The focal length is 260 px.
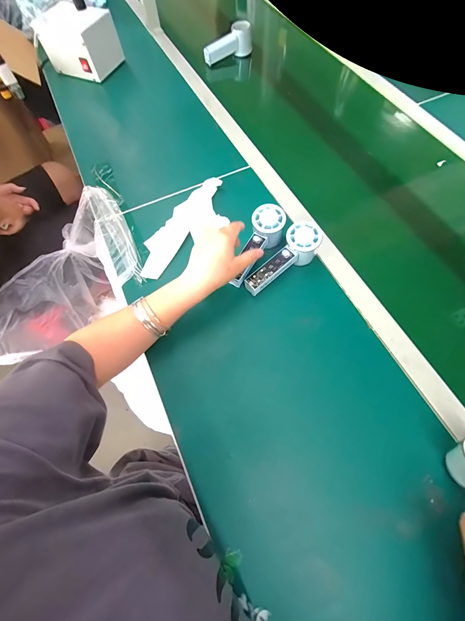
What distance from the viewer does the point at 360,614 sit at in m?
0.329

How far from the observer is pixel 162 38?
2.647ft

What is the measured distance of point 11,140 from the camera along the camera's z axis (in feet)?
2.436

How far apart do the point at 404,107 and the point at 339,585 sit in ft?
3.440

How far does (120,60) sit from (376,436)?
111.0cm

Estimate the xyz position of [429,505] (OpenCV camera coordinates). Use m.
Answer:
(0.255, 0.252, 0.333)

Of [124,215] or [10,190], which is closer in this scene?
[124,215]

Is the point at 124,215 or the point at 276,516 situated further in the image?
the point at 124,215

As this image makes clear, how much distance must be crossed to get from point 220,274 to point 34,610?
322 millimetres

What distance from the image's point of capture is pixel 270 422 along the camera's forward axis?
0.458 meters

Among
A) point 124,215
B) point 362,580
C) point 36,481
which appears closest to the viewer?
point 36,481

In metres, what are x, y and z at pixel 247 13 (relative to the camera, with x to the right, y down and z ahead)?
(0.066, -1.319, 1.145)

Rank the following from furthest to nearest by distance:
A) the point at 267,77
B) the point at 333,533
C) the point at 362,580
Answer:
the point at 267,77
the point at 333,533
the point at 362,580

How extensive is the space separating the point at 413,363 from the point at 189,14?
95.57 inches

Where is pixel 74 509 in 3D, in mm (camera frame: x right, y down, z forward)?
(-113, 142, 185)

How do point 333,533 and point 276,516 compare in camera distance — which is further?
point 276,516

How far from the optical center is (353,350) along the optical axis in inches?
17.25

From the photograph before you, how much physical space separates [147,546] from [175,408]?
24.0cm

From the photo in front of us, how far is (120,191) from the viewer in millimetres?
557

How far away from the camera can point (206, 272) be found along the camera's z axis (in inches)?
14.50

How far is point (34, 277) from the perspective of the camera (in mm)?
630

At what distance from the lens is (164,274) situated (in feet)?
1.548

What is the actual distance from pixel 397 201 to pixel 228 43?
666 mm
